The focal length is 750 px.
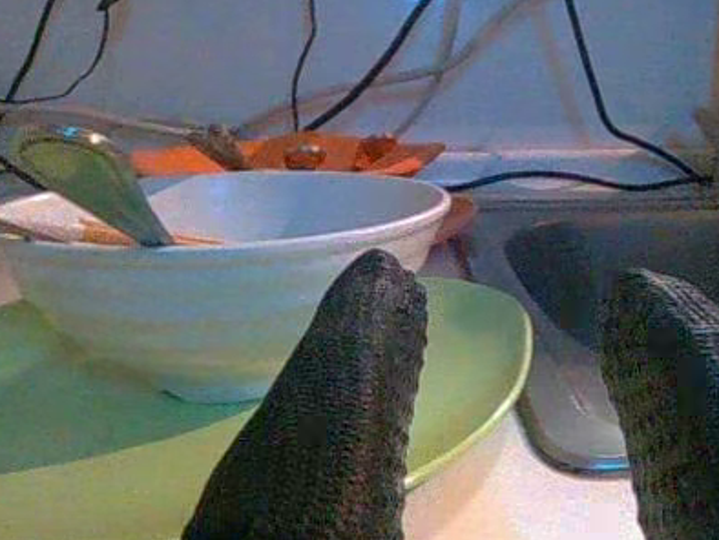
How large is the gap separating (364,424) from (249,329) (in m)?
0.168

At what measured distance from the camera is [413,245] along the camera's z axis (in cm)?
25.2

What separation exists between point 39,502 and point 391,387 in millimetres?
177

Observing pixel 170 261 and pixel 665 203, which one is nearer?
pixel 170 261

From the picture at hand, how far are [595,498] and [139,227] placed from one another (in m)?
0.155

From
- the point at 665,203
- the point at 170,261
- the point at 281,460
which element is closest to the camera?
the point at 281,460

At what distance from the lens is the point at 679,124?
2.181 ft

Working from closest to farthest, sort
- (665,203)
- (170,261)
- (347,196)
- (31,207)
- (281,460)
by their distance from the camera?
(281,460) → (170,261) → (31,207) → (347,196) → (665,203)

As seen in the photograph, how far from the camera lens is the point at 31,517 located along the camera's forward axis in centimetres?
21.2

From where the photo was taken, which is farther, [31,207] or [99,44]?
[99,44]

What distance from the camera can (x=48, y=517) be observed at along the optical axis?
21.2 centimetres

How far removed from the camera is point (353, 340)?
0.261ft

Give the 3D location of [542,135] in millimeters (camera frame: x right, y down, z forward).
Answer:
(174, -127, 679)

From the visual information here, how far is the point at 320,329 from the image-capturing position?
0.275 ft

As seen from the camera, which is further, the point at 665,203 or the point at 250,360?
the point at 665,203

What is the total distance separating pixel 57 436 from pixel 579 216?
1.465ft

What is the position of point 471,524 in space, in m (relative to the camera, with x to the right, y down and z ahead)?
(0.033, 0.074, 0.213)

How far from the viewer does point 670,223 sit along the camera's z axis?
0.598 m

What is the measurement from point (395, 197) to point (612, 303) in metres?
0.232

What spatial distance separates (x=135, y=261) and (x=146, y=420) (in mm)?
78

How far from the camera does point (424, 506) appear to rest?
22.1cm

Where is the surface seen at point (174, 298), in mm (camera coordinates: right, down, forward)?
(-53, 8, 222)

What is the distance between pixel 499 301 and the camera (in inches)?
12.85
